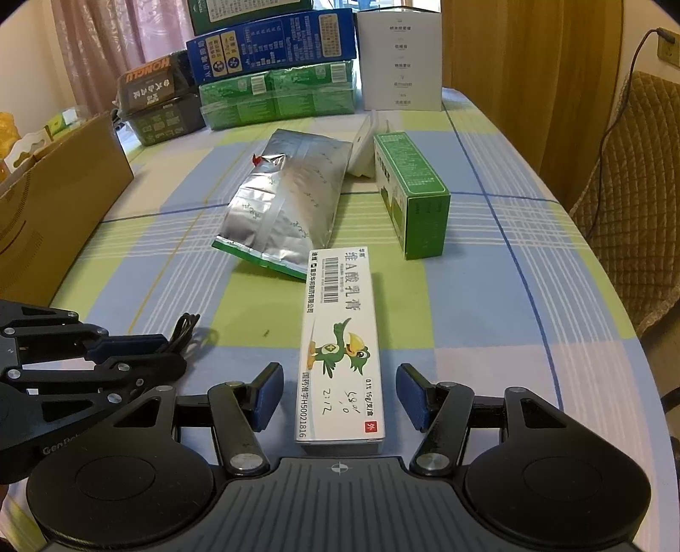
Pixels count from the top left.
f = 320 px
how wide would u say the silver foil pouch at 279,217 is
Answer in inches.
3 inches

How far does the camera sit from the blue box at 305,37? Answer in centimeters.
36 centimeters

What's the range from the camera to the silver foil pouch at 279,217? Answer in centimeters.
23 centimeters

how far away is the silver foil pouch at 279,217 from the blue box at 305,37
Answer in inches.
14 inches

